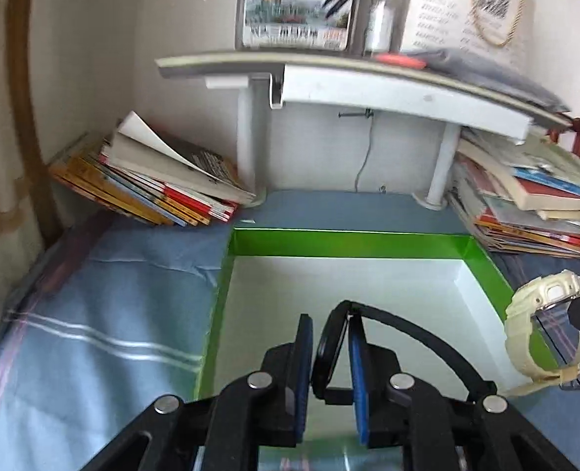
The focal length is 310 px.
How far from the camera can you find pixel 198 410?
7.1 cm

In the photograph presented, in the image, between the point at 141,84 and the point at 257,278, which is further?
the point at 141,84

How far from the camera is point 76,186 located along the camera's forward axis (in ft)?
1.193

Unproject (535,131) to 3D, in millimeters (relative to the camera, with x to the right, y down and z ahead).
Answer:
(546, -248, 494)

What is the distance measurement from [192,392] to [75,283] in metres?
0.227

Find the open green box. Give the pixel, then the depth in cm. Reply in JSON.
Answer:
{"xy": [347, 239], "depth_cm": 31.3}

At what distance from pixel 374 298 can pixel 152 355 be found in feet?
0.796

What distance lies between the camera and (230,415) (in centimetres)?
6.2

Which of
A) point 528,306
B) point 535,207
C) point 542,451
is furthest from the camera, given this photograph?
point 535,207

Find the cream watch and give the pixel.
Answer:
(546, 313)

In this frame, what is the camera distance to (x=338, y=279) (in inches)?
13.15

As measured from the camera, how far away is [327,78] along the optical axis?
21.0 centimetres

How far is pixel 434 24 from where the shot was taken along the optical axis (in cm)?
31.1

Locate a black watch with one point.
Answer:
(407, 333)

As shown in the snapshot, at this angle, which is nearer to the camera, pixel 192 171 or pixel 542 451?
pixel 542 451

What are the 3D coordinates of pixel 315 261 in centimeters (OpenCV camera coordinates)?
(2.7, 2.8, 32.8)

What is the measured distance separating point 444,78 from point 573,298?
0.674 ft

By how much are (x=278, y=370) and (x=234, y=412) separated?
23mm

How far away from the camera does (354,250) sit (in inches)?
12.64

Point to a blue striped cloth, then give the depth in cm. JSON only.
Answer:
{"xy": [96, 326], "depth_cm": 27.2}

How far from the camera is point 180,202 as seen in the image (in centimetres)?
40.8
